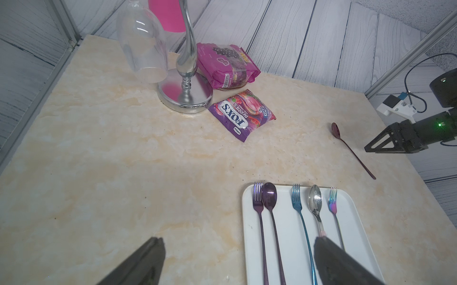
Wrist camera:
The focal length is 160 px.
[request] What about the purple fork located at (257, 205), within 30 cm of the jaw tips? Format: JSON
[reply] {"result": true}
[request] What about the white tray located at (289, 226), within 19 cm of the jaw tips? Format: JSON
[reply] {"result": false}
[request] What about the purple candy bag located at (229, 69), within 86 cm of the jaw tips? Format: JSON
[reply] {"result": true}
